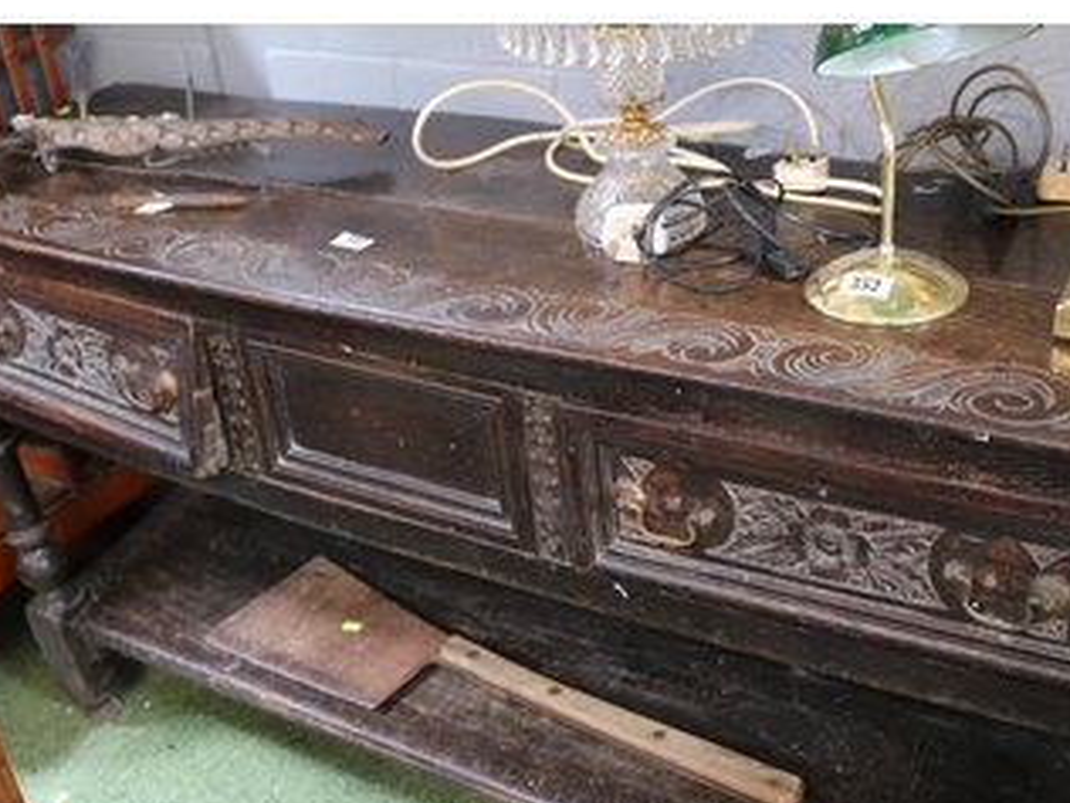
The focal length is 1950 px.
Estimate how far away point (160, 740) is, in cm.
259.1
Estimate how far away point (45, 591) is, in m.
2.535
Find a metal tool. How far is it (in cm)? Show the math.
Pixel: (408, 645)
Opposite edges: (238, 611), (800, 787)
Size in pixels = √((800 - 238)² + (787 - 611)²) = 589 px
Real size ≈ 71.6 cm
Depth = focal length × real size / size in pixels = 1950 × 71.6 / 589 = 237.0 cm
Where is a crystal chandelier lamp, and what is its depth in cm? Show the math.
Pixel: (628, 103)
Opposite edges: (607, 252), (624, 25)
Size in pixels = √((624 - 607)² + (252 - 25)²) = 228 px
Real size ≈ 21.8 cm
Depth = focal length × real size / size in pixels = 1950 × 21.8 / 228 = 186.4 cm
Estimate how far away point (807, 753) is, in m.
2.134
